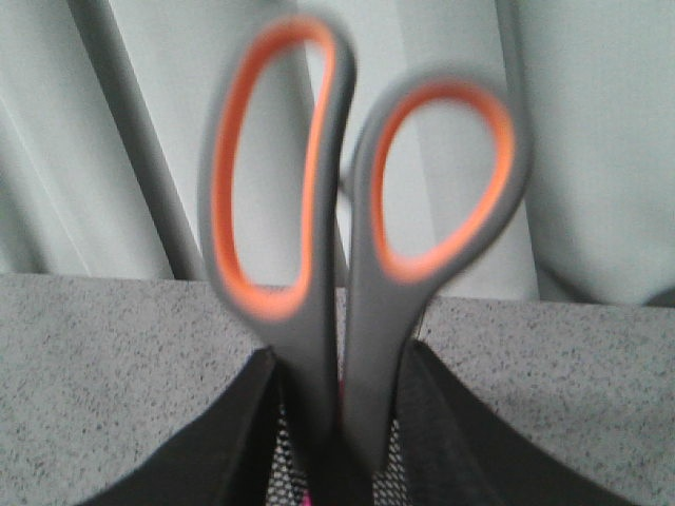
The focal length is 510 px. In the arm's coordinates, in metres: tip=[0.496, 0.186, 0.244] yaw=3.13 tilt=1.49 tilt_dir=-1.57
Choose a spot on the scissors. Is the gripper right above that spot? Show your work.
Scissors: pixel (392, 285)
Where the gripper would land: (344, 382)
Offset right in the image ≈ 0.015 m
Offset up in the image ≈ 0.000 m
Image right, in the arm's axes = (cos(yaw), sin(yaw)) = (cos(3.13), sin(3.13)) = (-1.000, 0.012)
Image up, in the arm's axes = (-sin(yaw), cos(yaw)) = (-0.012, -1.000)
Move = offset right × image right + offset up × image up = 0.015 × (-1.000, 0.012) + 0.000 × (-0.012, -1.000) = (-0.015, 0.000) m
New position = tip + move = (0.496, 0.186) + (-0.015, 0.000) = (0.481, 0.186) m
Distance to move = √((-0.015)² + 0.000²) = 0.015 m
Lined up (within 0.02 m)? 0.015 < 0.02, so yes
